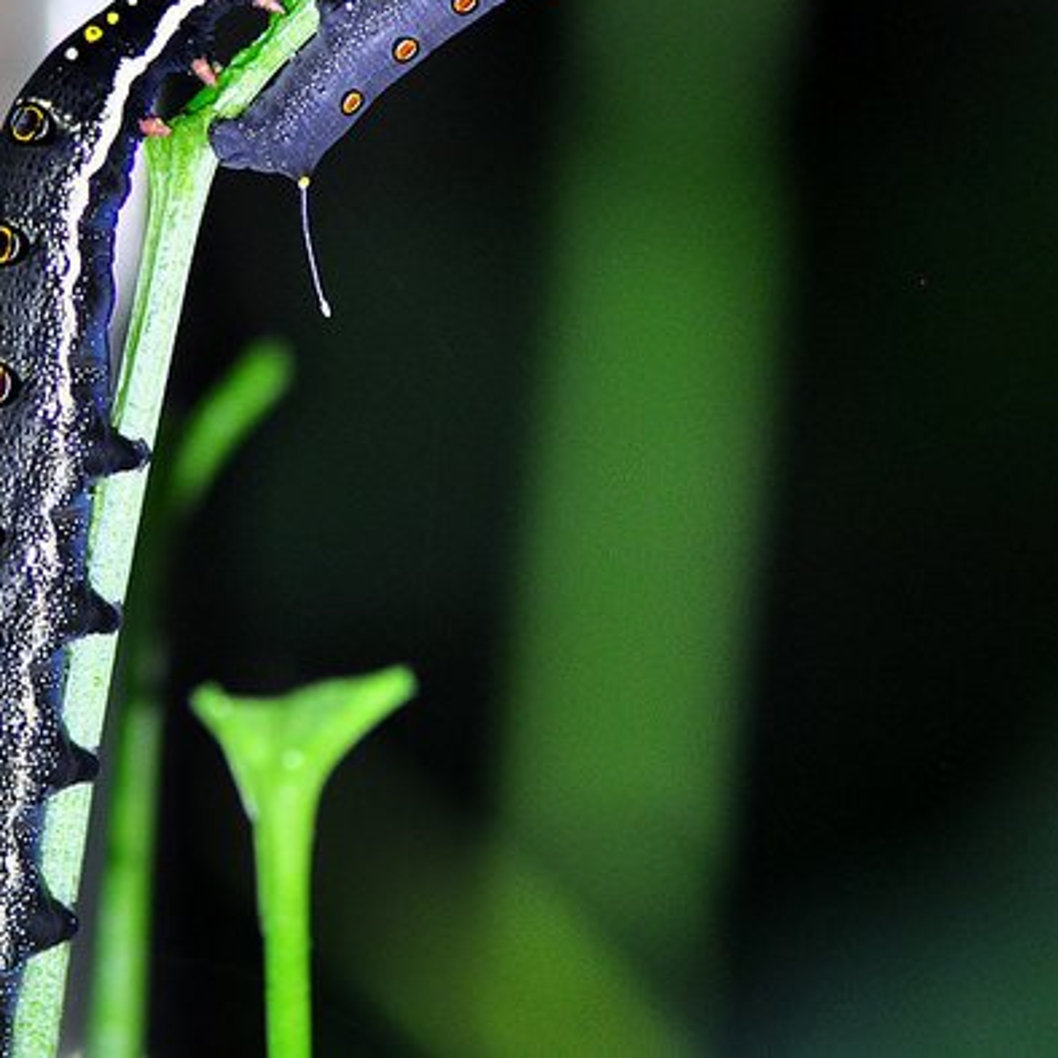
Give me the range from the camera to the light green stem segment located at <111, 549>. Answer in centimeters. Somewhere near 12.3cm.
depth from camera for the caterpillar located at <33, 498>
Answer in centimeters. It's 13.5cm away.
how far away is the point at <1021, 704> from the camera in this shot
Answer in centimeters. I'd say 16.1cm.
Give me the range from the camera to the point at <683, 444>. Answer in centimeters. Somewhere near 17.0cm.
